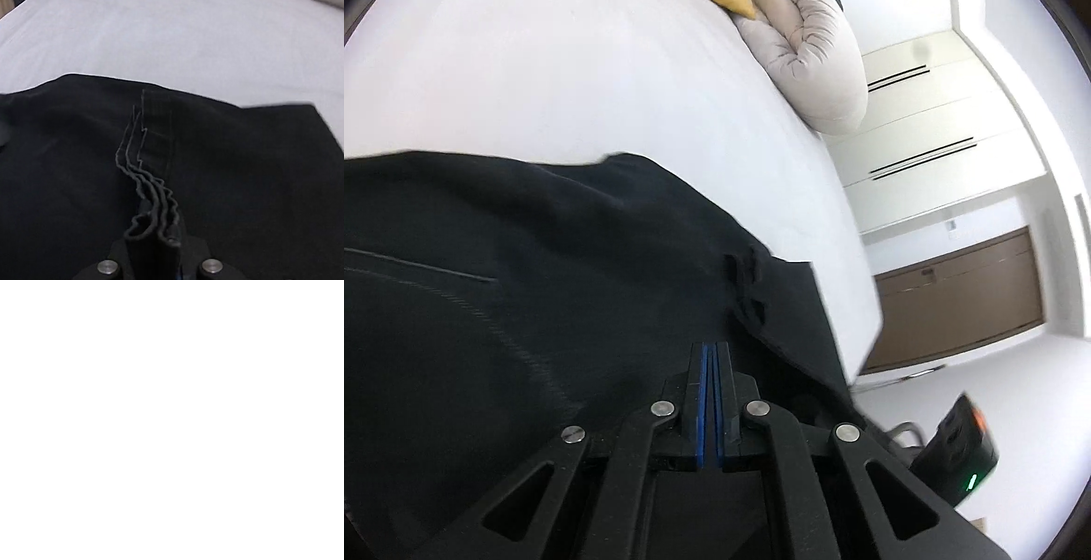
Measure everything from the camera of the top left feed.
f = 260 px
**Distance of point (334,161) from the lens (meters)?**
0.210 m.

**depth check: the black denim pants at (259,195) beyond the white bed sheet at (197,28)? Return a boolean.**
False

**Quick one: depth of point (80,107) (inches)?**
8.7 in.

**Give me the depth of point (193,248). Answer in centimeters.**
9.0 cm.

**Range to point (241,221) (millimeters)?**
161 mm.

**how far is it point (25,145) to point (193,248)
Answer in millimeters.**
183 mm.

